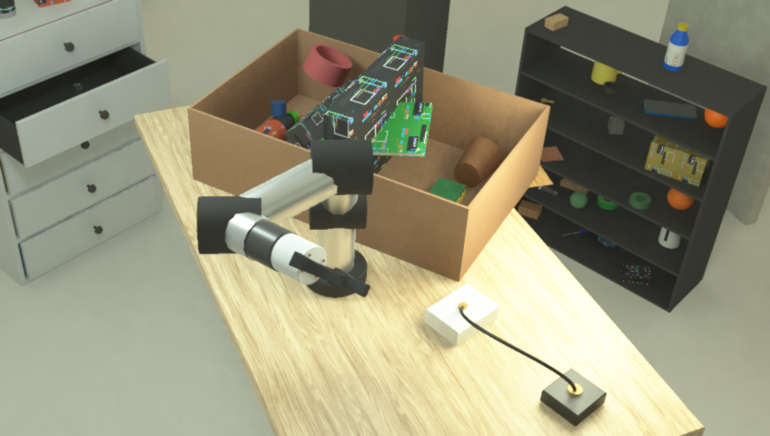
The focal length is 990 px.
whats closer to the camera the point at 407,339 or the point at 473,154
Answer: The point at 407,339, I think.
Taking depth into account, what's the distance between the cup near 478,162 and the cap near 278,108, in feet?
Answer: That's roughly 1.5 feet.
What is the distance between the point at 407,339 and the point at 490,150, measured point to point, in feet?
Answer: 1.7 feet or so.
Determine the distance from the point at 428,108 to the point at 365,136. (in feet)
Answer: Around 0.5 feet.
What is the distance between the point at 528,205 and the point at 237,119, measured point to point, in feet?
Answer: 5.3 feet or so.
Quick one: depth of the cap near 278,108, in feet?
Answer: 7.0 feet.
Is the point at 528,205 set back farther from the camera than the point at 365,136?
Answer: yes
